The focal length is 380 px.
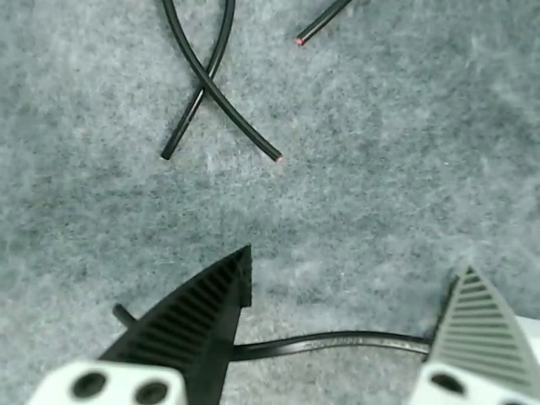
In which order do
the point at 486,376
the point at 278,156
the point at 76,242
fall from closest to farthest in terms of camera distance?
the point at 486,376, the point at 278,156, the point at 76,242

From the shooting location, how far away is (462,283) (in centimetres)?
10.9

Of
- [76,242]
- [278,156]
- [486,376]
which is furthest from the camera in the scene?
[76,242]

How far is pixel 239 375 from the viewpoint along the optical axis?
0.142m

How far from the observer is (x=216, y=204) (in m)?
0.134

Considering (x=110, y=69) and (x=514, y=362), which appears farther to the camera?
(x=110, y=69)

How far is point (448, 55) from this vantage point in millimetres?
123

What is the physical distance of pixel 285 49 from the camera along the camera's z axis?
126 millimetres

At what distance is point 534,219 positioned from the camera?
128mm

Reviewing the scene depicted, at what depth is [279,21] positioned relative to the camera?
125 millimetres

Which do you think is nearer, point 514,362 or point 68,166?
point 514,362

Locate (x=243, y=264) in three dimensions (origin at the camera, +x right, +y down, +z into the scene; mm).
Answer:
(-8, 19, 118)

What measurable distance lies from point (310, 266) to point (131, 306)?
0.068 meters

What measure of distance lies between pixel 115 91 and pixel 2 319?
3.87 inches

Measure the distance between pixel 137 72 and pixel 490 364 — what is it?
0.130 meters

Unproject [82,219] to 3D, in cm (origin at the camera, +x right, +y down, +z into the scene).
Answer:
(-6.8, 0.6, 13.9)

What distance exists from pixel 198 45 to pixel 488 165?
0.341ft

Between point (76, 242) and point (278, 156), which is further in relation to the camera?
point (76, 242)

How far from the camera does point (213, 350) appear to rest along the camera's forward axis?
92mm

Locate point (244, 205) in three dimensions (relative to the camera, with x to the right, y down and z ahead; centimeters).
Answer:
(-0.9, 0.1, 13.3)

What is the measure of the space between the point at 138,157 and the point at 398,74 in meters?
0.092

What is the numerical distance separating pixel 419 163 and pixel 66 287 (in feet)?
0.441

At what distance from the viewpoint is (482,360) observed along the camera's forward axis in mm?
81
